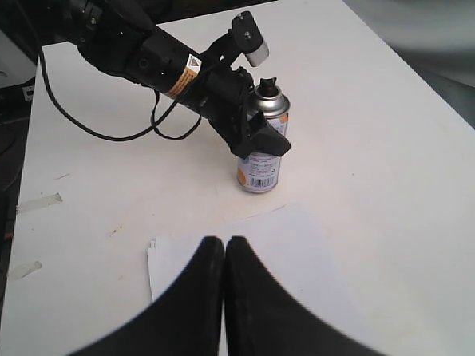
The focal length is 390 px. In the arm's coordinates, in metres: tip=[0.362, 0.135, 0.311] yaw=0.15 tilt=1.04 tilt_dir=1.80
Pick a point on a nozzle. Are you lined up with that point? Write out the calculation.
Nozzle: pixel (266, 83)
Where the gripper would land if it went straight down: below the picture
Gap right in the picture ~ 0.034 m
Gap up in the picture ~ 0.320 m
Picture right, in the arm's axes = (cos(yaw), sin(yaw)) = (cos(0.15), sin(0.15)) = (0.989, 0.149)
Picture up, in the arm's axes = (-sin(yaw), cos(yaw)) = (-0.149, 0.989)
Move = gap right * picture right + gap up * picture up = 0.034 * (0.989, 0.149) + 0.320 * (-0.149, 0.989) = (-0.014, 0.322) m
Goal = tip + move = (0.362, 0.135) + (-0.014, 0.322) = (0.348, 0.457) m
Distance to move = sqrt((-0.014)**2 + 0.322**2) = 0.322 m
Lined up (within 0.02 m)? 0.322 >= 0.02, so no
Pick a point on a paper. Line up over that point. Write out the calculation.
Paper: pixel (310, 248)
Where the gripper would land if it went straight down: below the picture
Gap right in the picture ~ 0.080 m
Gap up in the picture ~ 0.186 m
Picture right, in the arm's axes = (cos(yaw), sin(yaw)) = (cos(0.15), sin(0.15)) = (0.989, 0.149)
Picture up, in the arm's axes = (-sin(yaw), cos(yaw)) = (-0.149, 0.989)
Move = gap right * picture right + gap up * picture up = 0.080 * (0.989, 0.149) + 0.186 * (-0.149, 0.989) = (0.051, 0.196) m
Goal = tip + move = (0.362, 0.135) + (0.051, 0.196) = (0.413, 0.331) m
Distance to move = sqrt(0.051**2 + 0.196**2) = 0.203 m
Already lined up (within 0.02 m)? 0.203 >= 0.02, so no
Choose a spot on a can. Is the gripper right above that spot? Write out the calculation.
Can: pixel (260, 164)
Where the gripper would land if it went straight down: below the picture
Gap right in the picture ~ 0.024 m
Gap up in the picture ~ 0.272 m
Picture right, in the arm's axes = (cos(yaw), sin(yaw)) = (cos(0.15), sin(0.15)) = (0.989, 0.149)
Picture up, in the arm's axes = (-sin(yaw), cos(yaw)) = (-0.149, 0.989)
Move = gap right * picture right + gap up * picture up = 0.024 * (0.989, 0.149) + 0.272 * (-0.149, 0.989) = (-0.017, 0.273) m
Goal = tip + move = (0.362, 0.135) + (-0.017, 0.273) = (0.345, 0.408) m
Distance to move = sqrt((-0.017)**2 + 0.273**2) = 0.274 m
Lined up (within 0.02 m)? 0.274 >= 0.02, so no
